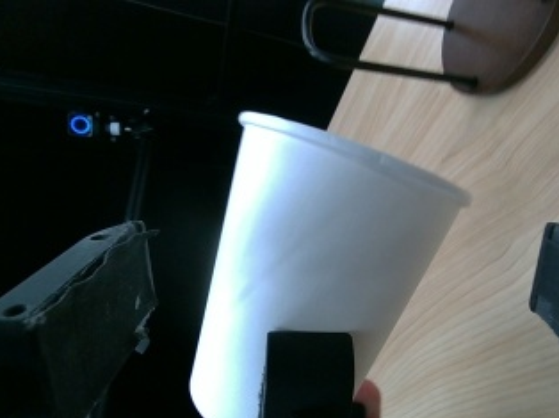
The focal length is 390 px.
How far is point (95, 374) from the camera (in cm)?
6.9
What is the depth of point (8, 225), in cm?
130.5
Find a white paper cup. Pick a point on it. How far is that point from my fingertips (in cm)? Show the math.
Where the fingertips would meet: pixel (339, 235), depth: about 11.2 cm
White paper cup: pixel (339, 214), depth: about 9.9 cm
Ahead = object depth - fingertip depth = 9.9 - 11.2 = -1.3 cm
Right of the fingertips: about -0.1 cm
Down from the fingertips: about -0.6 cm
Distance = sqrt(ahead^2 + right^2 + down^2) = sqrt((-1.3)^2 + (-0.1)^2 + (-0.6)^2) = 1.4 cm
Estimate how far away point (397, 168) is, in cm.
9.6
